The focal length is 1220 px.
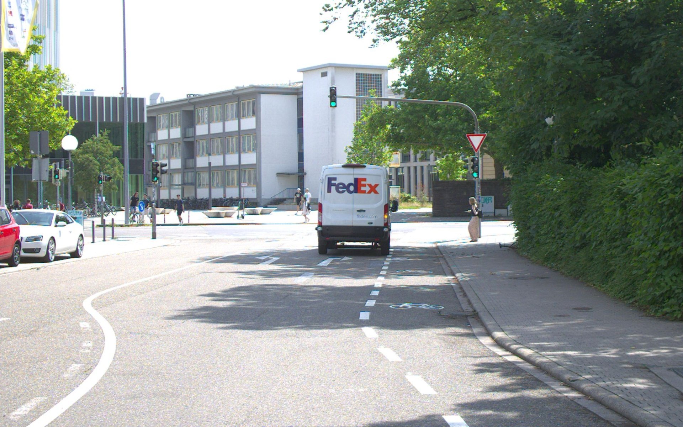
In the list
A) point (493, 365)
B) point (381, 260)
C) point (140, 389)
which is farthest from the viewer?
point (381, 260)

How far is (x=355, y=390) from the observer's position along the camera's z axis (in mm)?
9756

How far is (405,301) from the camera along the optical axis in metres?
18.5

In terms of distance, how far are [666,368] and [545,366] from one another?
110 cm

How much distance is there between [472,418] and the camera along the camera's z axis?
857cm

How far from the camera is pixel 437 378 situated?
10.5m

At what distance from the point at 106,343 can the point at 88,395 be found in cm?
348

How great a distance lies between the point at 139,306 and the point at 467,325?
492 cm

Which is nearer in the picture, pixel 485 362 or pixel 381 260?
pixel 485 362

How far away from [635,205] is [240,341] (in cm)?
733

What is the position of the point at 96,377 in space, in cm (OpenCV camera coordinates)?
(-205, 141, 1033)

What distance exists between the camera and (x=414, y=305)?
17.7m

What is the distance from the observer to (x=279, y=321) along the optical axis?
15397 millimetres

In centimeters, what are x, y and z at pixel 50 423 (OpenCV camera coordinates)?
(-197, 145, 830)

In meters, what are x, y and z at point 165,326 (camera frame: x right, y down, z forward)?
(-2.09, 1.40, 14.65)

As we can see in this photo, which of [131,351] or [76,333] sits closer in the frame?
[131,351]

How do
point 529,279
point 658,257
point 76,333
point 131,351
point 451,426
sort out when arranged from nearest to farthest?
point 451,426 < point 131,351 < point 76,333 < point 658,257 < point 529,279

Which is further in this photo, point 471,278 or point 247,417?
point 471,278

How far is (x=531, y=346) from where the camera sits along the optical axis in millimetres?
12311

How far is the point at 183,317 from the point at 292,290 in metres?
4.99

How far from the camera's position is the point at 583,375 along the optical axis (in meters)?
10.2

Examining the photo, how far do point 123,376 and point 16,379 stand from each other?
2.90 feet

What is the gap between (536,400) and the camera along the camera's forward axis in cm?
929
